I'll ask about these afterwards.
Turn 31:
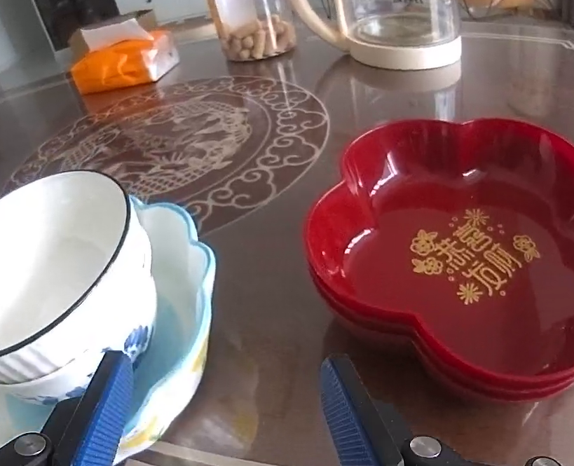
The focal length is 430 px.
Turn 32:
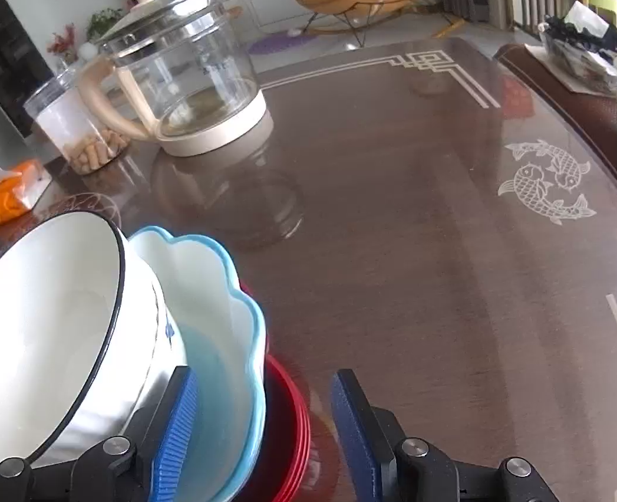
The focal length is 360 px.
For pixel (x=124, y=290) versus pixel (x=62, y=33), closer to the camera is pixel (x=124, y=290).
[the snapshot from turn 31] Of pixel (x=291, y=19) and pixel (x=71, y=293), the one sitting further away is pixel (x=291, y=19).
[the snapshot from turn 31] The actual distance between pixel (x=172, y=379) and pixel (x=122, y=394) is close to 6 centimeters.
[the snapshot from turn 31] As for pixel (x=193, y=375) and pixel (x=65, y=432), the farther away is pixel (x=193, y=375).
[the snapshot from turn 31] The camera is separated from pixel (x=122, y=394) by 10 centimeters.
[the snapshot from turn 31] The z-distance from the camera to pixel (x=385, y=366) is 20 centimeters.
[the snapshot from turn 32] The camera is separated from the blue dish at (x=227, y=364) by 12 centimeters.
